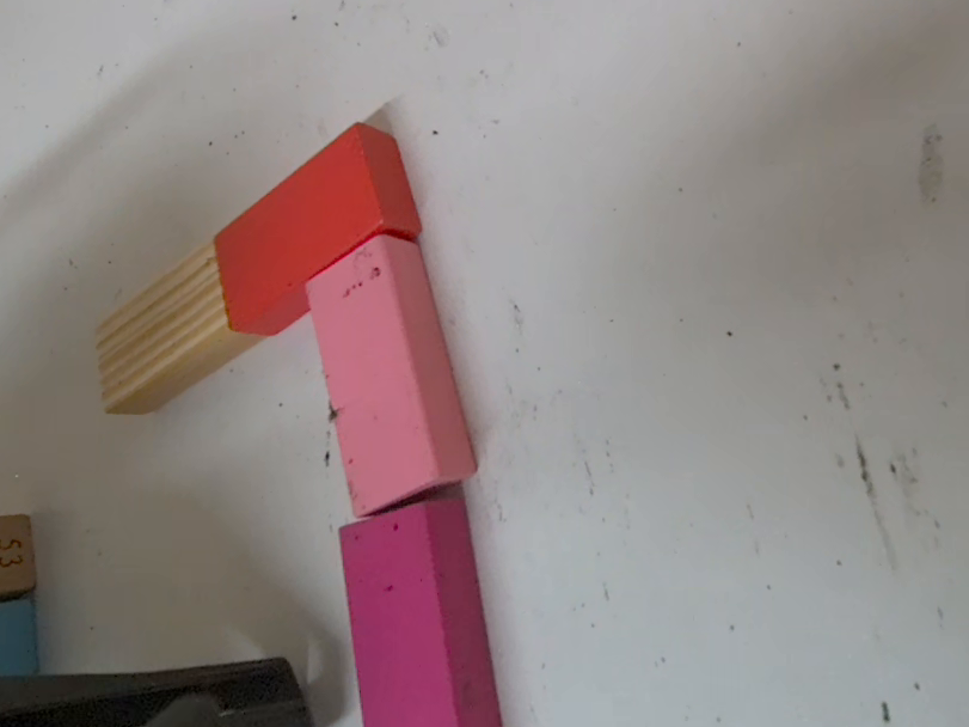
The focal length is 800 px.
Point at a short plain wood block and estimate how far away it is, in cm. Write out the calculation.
Pixel: (166, 336)
Opposite edges: (138, 295), (195, 382)
Size in the image = √((195 - 138)² + (382 - 295)²) = 104 px
Actual size ≈ 3.1 cm
Depth = focal length × actual size / size in the image = 800 × 3.1 / 104 = 23.8 cm
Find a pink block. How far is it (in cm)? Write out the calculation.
Pixel: (414, 591)
Opposite edges: (354, 663), (488, 644)
Size in the image = √((488 - 354)² + (663 - 644)²) = 135 px
Actual size ≈ 3.4 cm
Depth = focal length × actual size / size in the image = 800 × 3.4 / 135 = 20.1 cm
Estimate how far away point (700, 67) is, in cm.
19.3
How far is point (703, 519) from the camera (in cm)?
17.8
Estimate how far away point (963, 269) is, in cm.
16.1
